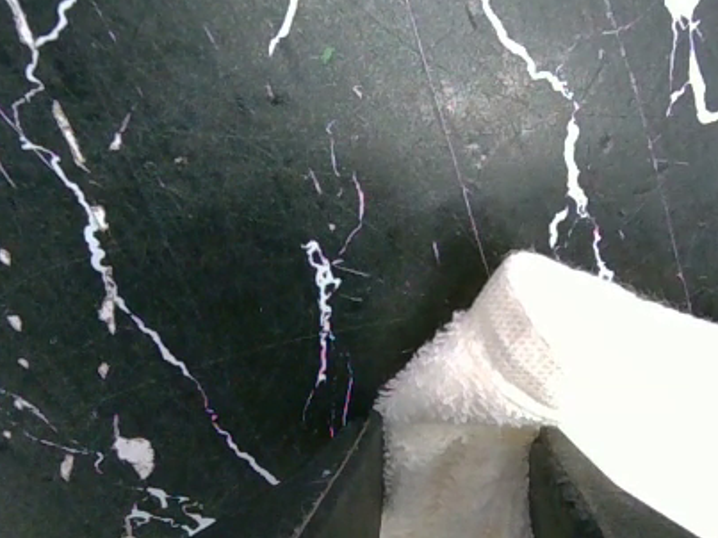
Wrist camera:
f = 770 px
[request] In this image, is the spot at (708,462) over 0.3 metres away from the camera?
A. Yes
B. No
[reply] B. No
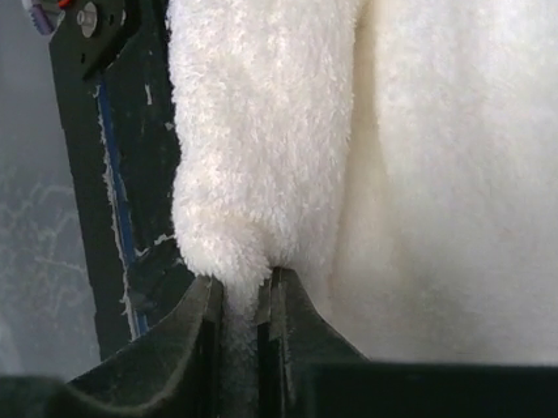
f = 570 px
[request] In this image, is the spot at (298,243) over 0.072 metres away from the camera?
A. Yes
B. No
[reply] A. Yes
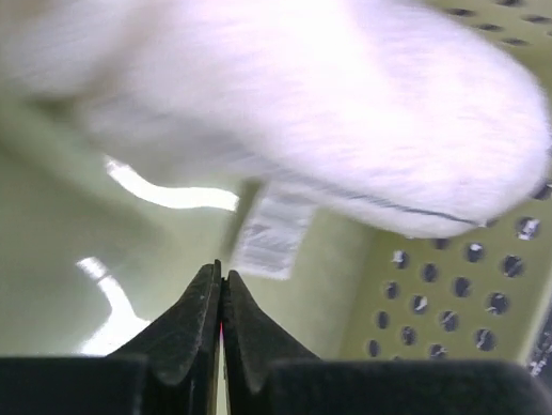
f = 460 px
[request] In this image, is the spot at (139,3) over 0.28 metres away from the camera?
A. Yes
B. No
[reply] B. No
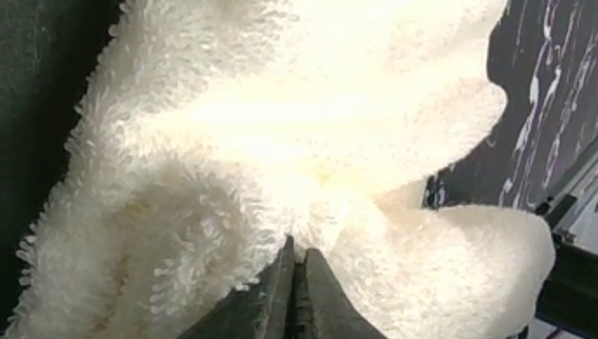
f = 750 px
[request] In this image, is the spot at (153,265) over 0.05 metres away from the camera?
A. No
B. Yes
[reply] B. Yes
